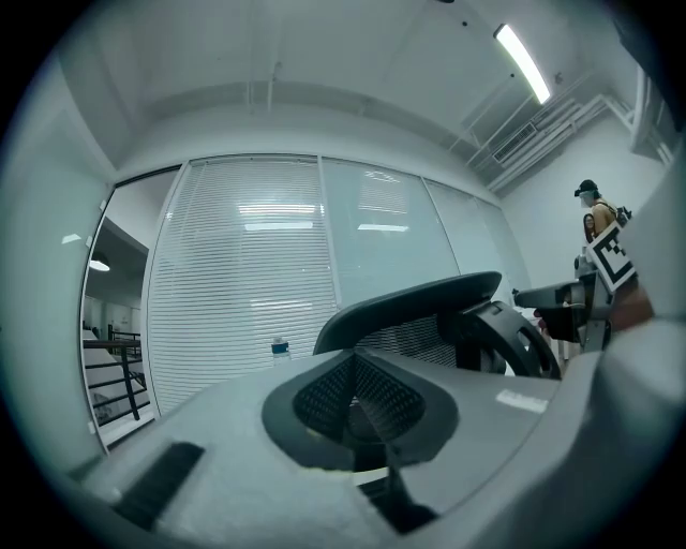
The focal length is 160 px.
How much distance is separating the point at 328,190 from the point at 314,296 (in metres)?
0.758

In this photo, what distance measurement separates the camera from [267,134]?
1.093m

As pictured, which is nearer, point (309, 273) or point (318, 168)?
point (309, 273)

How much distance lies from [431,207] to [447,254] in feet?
1.592

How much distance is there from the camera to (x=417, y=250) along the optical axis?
1137 mm

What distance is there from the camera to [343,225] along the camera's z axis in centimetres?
102.0

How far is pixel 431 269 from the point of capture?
1.121 meters

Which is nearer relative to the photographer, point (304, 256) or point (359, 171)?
point (304, 256)

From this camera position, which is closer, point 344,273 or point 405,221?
point 344,273

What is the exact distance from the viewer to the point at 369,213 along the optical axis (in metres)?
1.112

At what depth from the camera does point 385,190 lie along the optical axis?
4.086ft

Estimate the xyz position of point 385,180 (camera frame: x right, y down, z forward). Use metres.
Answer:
(0.342, -0.810, 1.287)

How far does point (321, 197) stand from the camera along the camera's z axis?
104.5cm

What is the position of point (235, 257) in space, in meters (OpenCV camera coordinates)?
(-0.605, -0.082, 0.780)

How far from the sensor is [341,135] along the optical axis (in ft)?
4.417

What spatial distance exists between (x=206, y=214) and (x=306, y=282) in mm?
777

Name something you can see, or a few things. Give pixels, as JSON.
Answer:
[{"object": "curved backrest", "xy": [423, 305]}]

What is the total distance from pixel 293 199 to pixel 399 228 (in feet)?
2.544
